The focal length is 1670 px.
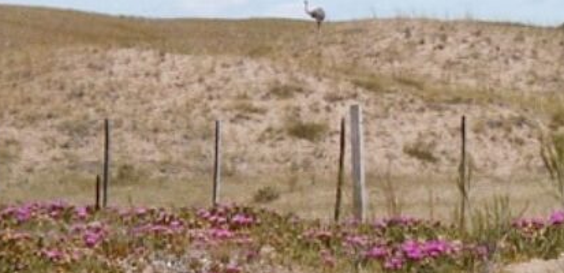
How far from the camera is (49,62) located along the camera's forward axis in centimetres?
4655

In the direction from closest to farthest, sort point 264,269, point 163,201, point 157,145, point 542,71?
point 264,269
point 163,201
point 157,145
point 542,71

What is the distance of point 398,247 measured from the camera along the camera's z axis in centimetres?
1757

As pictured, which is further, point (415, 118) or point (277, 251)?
point (415, 118)

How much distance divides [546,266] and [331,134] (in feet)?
75.1

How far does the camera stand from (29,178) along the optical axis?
35.1 metres

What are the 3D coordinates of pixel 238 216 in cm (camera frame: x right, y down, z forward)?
(-54, 98, 2051)

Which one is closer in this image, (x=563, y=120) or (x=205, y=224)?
(x=205, y=224)

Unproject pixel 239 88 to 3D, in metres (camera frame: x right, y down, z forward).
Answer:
(-1.11, -1.27, 43.77)

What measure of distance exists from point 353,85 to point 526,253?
2689 cm

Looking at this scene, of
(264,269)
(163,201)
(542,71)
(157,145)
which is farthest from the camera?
(542,71)

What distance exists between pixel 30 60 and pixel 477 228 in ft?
101

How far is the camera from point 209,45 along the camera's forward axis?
6367 cm

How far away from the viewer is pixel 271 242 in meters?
18.2

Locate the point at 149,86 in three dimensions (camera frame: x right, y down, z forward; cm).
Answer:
(-346, -130, 4373)

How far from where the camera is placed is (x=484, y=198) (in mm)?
29808

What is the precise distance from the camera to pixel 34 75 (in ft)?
148

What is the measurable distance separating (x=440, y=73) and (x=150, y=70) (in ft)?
32.9

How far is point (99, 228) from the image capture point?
18.9 m

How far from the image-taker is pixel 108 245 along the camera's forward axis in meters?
17.1

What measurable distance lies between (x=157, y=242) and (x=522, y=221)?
4.36 m

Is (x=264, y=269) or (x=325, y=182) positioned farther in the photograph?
(x=325, y=182)

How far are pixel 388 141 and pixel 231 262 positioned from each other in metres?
22.6
